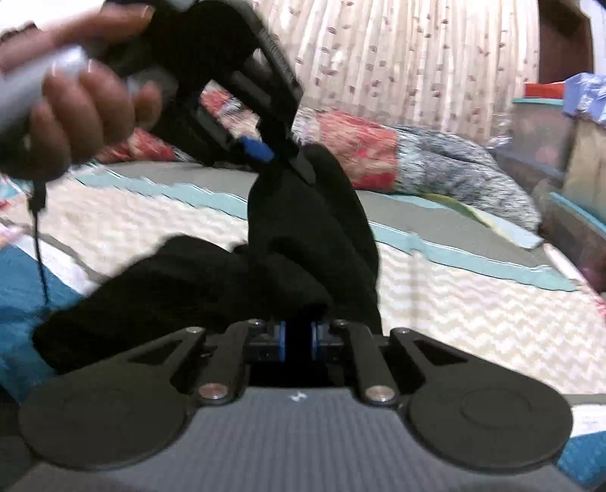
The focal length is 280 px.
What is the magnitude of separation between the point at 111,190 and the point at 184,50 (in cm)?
64.1

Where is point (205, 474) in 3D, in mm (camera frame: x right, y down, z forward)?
(-15, 37, 33)

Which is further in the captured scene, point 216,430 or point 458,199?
point 458,199

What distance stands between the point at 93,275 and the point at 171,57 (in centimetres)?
31.1

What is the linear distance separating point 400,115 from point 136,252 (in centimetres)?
131.3

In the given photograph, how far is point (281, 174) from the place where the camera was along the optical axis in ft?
0.703

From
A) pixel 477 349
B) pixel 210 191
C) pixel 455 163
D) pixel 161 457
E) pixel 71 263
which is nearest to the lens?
pixel 161 457

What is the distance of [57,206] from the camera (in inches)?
19.57

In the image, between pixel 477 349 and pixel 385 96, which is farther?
pixel 385 96

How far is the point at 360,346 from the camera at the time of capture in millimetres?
77

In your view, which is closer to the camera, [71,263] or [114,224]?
[71,263]

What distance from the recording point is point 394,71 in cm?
113.1

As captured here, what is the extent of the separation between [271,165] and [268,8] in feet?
4.724

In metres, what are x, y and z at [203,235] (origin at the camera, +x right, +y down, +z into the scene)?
(-0.157, -0.015, 0.460)

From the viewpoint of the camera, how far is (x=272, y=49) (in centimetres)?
13.4

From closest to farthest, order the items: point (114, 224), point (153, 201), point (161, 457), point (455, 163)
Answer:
point (161, 457) → point (114, 224) → point (153, 201) → point (455, 163)

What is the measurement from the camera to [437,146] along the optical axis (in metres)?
0.801

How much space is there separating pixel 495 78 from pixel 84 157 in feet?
5.423

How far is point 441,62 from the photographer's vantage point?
1050 millimetres

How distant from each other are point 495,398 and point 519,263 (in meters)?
0.609

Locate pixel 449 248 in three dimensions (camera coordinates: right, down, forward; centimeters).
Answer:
(30.4, 0.8, 50.7)

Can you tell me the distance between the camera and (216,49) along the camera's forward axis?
0.413 feet

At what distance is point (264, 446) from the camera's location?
41 millimetres
